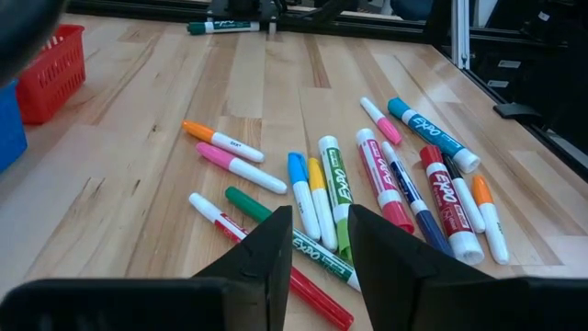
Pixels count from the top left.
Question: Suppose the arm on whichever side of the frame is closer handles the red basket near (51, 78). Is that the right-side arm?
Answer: No

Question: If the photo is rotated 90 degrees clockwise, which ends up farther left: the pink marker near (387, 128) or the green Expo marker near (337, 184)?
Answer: The green Expo marker

